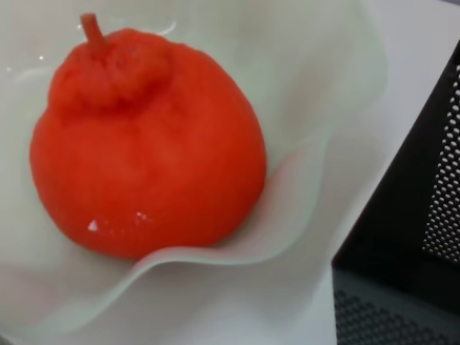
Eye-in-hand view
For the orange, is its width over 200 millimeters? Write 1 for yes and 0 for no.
0

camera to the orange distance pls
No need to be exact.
219 millimeters

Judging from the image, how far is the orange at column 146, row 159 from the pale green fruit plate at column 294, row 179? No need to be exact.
51 millimeters

